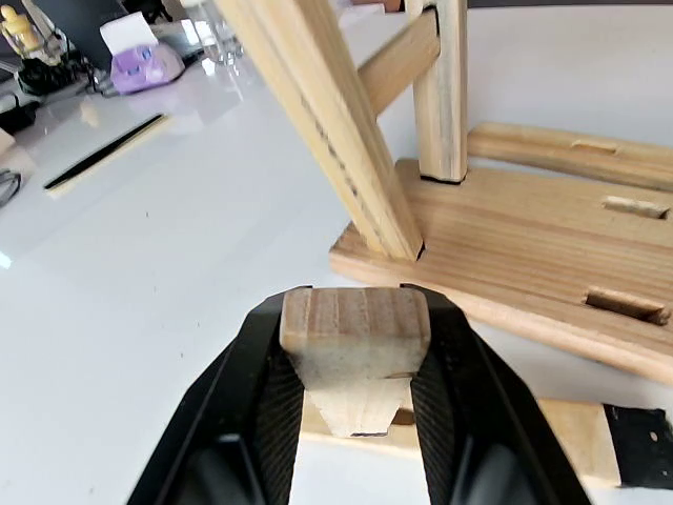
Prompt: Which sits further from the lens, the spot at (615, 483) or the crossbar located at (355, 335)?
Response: The spot at (615, 483) sits farther back.

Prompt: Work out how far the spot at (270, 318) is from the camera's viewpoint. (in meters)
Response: Around 0.073 meters.

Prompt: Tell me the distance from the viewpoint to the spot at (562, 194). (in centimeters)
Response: 23.7 centimeters.

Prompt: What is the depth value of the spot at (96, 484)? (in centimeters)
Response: That's 19.0 centimeters.

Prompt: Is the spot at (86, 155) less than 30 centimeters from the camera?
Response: No.

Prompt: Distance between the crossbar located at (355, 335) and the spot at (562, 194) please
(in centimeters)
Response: 24.1 centimeters

